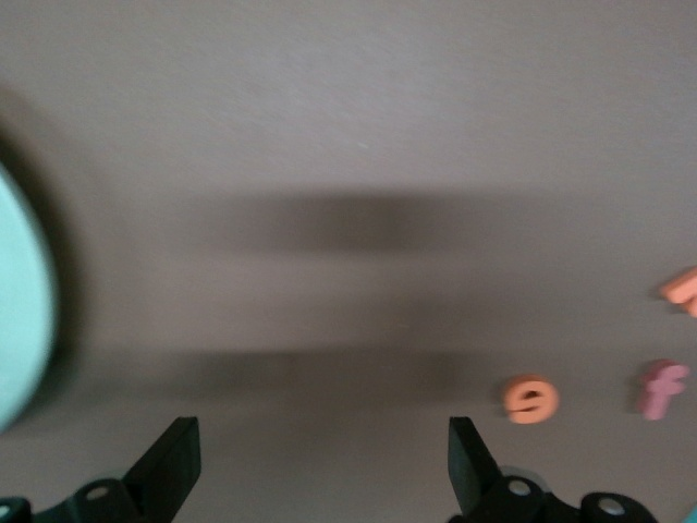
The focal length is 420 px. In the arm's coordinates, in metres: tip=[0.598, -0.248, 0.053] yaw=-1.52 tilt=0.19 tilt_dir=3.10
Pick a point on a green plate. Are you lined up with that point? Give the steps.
Green plate: pixel (27, 289)
Where the gripper would land: (334, 352)
Error right in the picture ≈ -0.143 m
Error up in the picture ≈ 0.043 m
Picture right, in the arm's axes = (cos(yaw), sin(yaw)) = (cos(-1.52), sin(-1.52)) = (0.051, -0.999)
Picture up, in the arm's axes = (-sin(yaw), cos(yaw)) = (0.999, 0.051)
Move = error right * picture right + error up * picture up = -0.143 * (0.051, -0.999) + 0.043 * (0.999, 0.051) = (0.036, 0.145) m
Goal = tip + move = (0.598, -0.248) + (0.036, 0.145) = (0.634, -0.103) m
Length of the move = sqrt(0.036^2 + 0.145^2) = 0.149 m
Lined up (within 0.02 m)? 0.149 >= 0.02, so no
